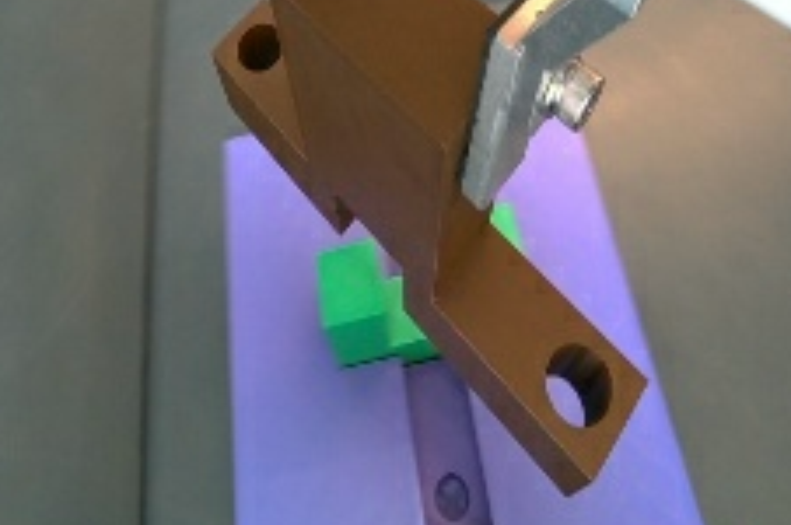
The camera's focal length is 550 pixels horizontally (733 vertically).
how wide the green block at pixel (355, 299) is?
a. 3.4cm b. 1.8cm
a
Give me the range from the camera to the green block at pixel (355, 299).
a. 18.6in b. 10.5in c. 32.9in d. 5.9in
b
